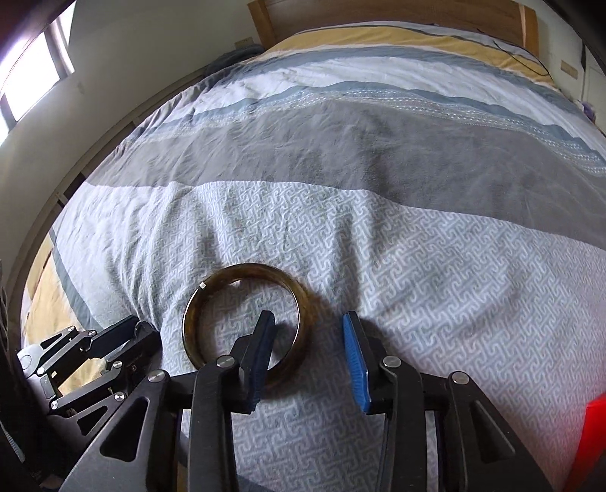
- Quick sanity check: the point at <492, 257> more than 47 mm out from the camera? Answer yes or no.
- Yes.
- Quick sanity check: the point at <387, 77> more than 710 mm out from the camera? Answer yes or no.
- No.
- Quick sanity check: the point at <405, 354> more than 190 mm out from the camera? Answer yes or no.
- No.
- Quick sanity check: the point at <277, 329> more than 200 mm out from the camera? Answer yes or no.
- No.
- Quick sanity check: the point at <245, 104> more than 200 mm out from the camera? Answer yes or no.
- Yes.
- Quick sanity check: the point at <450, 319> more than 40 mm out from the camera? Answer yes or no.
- Yes.
